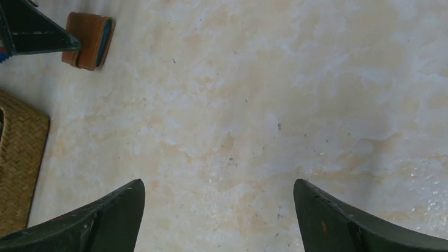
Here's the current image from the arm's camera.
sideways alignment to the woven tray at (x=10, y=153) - 33.9cm to the left.
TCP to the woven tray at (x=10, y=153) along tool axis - 18.4cm.
